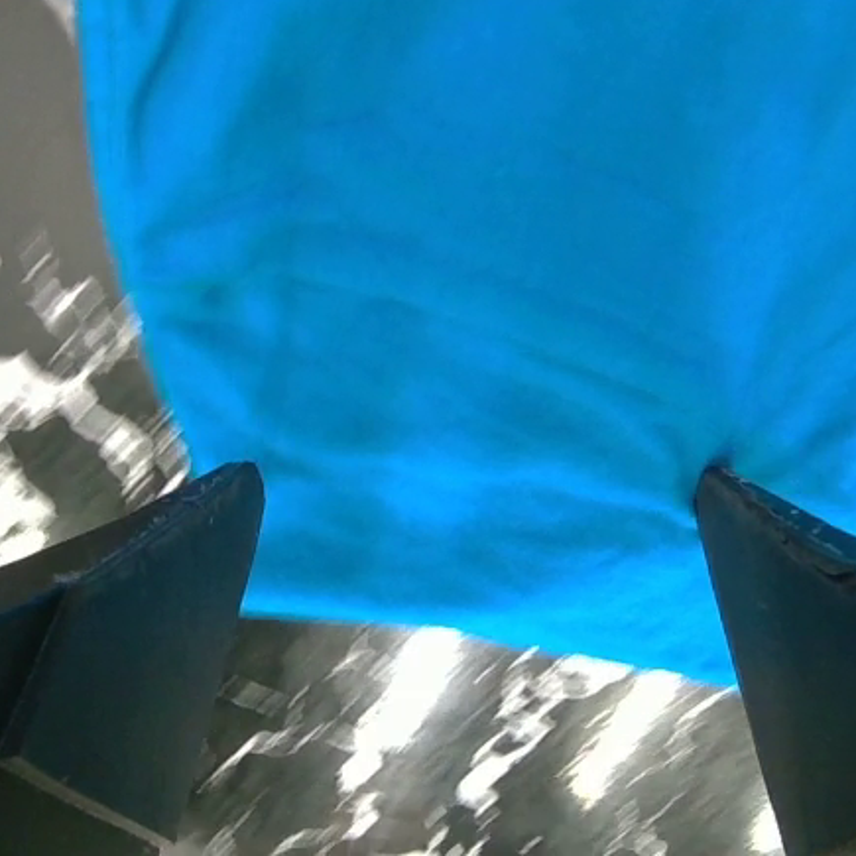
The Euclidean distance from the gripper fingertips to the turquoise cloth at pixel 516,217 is 5.3 cm.
